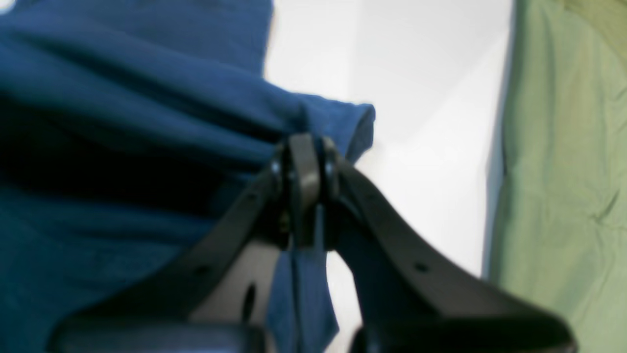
(1) Which is farther away in this picture, pixel (133, 264) or pixel (542, 222)?
Solution: pixel (542, 222)
(2) Report the depth value at pixel (388, 230). Use centimeters. Roughly is fine.
Solution: 7
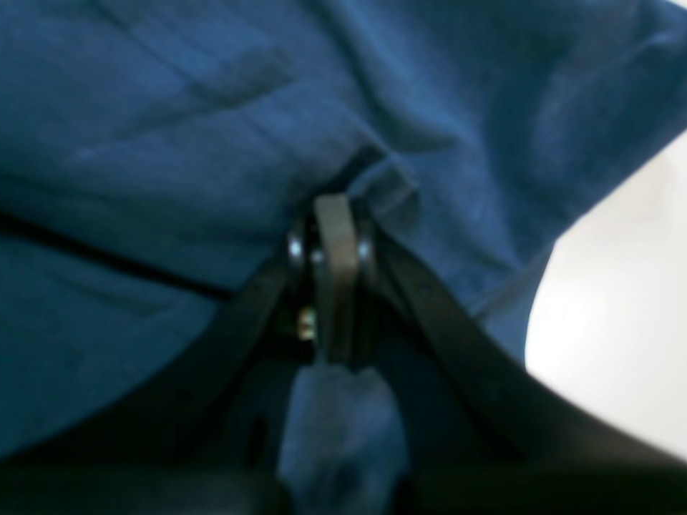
(3) Which is farther away in this picture, pixel (142, 118) or pixel (202, 355)?
Solution: pixel (142, 118)
(4) Report the depth value at pixel (295, 150). Use centimeters. Roughly is fine.
Solution: 11
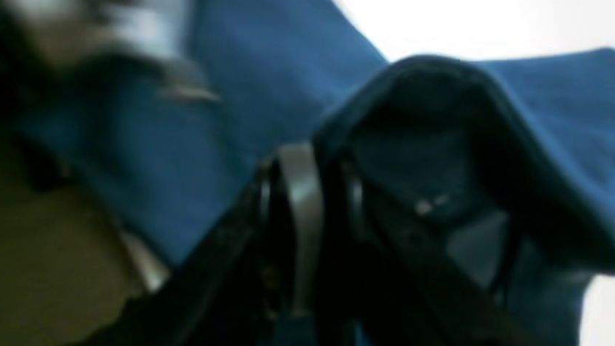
(5) Which is farther away in this picture, pixel (611, 341) or pixel (432, 255)?
Solution: pixel (611, 341)
(6) Report the depth value at pixel (430, 34). Use centimeters. Roughly is fine.
Solution: 25
